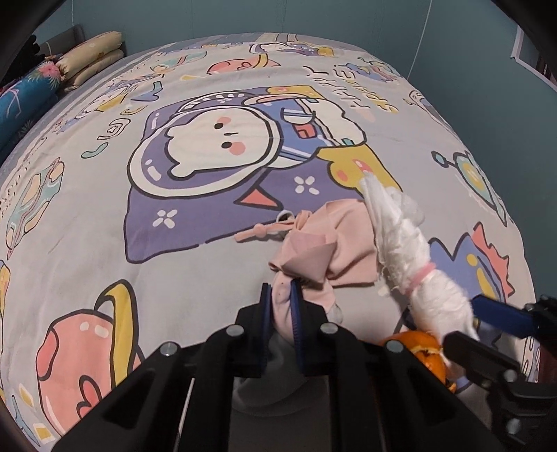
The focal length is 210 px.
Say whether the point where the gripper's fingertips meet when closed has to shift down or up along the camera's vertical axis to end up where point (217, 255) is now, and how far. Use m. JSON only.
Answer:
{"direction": "up", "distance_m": 0.022}

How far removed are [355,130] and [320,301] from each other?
0.675 feet

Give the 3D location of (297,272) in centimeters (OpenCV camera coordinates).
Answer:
(0.9, 1.9, 10.9)

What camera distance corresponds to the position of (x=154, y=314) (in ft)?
0.36

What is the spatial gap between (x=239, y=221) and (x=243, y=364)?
0.10 metres

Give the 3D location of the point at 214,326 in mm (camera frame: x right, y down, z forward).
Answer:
(-36, 51, 110)

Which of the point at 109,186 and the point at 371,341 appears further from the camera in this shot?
the point at 109,186

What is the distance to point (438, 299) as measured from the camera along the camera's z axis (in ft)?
0.27

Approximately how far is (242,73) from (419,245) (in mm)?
402

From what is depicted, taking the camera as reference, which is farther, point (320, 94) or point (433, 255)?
point (320, 94)

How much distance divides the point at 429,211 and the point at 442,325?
12.7 cm

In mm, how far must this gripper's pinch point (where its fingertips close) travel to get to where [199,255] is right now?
56

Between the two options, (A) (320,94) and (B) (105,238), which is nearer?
(B) (105,238)

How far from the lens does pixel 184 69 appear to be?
1.150 ft

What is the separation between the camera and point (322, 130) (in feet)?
0.69

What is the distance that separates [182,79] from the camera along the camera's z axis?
1.005 feet

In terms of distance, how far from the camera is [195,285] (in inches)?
4.78

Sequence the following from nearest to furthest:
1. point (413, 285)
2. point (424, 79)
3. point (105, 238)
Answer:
point (413, 285) → point (105, 238) → point (424, 79)

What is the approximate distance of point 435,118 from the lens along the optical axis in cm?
29.9

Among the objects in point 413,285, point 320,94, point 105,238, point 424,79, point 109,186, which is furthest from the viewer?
point 424,79

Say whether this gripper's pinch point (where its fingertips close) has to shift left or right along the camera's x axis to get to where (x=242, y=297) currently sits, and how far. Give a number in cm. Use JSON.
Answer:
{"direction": "left", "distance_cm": 2.1}

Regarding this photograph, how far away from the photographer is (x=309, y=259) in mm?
107

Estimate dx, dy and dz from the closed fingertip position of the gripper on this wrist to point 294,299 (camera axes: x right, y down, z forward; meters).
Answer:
(0.008, -0.005, -0.031)

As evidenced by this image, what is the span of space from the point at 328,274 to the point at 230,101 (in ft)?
0.84

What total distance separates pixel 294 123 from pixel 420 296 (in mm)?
208

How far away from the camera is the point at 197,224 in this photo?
0.14 meters

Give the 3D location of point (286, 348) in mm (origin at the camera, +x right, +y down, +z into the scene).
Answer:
(4, 61, 105)
